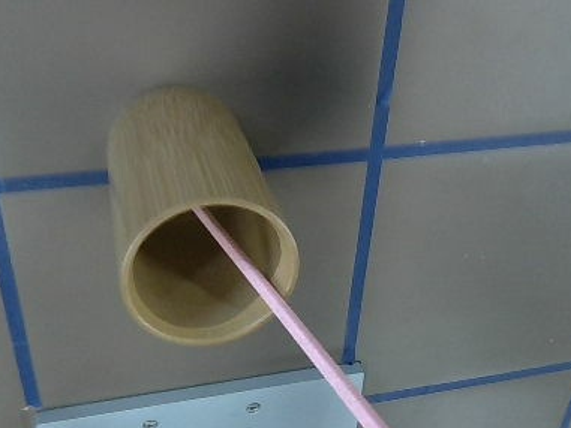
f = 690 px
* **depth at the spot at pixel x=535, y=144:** 19 inches.
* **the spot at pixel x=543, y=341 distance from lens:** 24 inches.
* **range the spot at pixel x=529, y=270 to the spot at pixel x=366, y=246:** 6 inches.
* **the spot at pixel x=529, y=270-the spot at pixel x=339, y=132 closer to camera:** The spot at pixel x=339, y=132.
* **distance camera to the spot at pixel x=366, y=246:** 19 inches.
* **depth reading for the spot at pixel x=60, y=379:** 19 inches.
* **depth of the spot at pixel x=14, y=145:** 15 inches.
